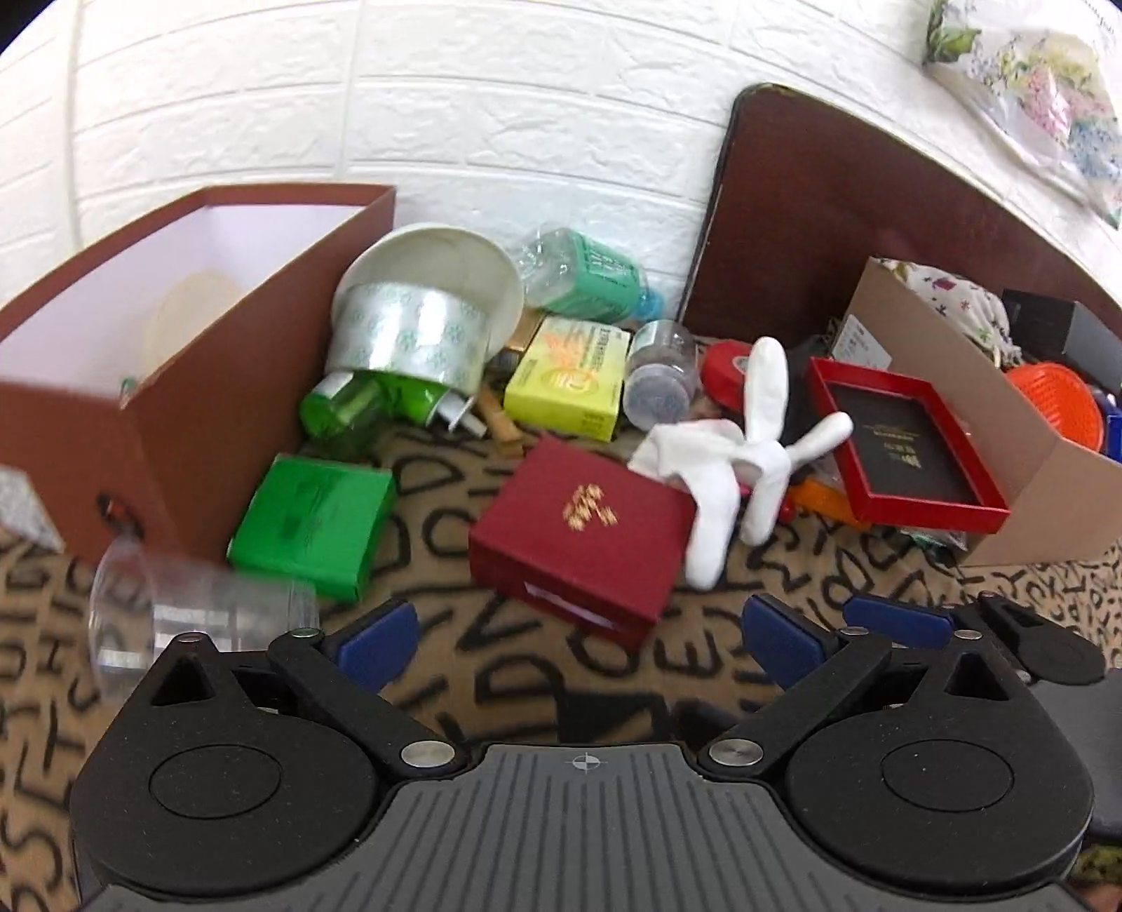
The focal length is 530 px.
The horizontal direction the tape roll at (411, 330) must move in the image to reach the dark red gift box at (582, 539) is right.
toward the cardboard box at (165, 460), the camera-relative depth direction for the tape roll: closer
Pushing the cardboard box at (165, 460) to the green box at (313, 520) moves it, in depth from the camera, farther
